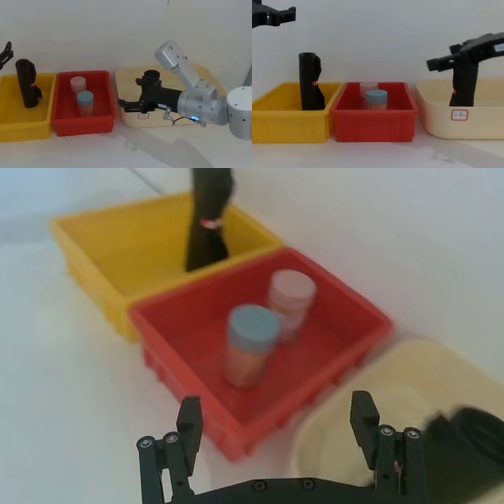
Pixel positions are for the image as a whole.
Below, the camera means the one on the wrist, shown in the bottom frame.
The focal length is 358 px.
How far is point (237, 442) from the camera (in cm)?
27.6
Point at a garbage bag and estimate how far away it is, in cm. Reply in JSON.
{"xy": [478, 459], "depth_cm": 20.0}
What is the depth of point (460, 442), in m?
0.204
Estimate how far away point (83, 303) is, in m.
0.431
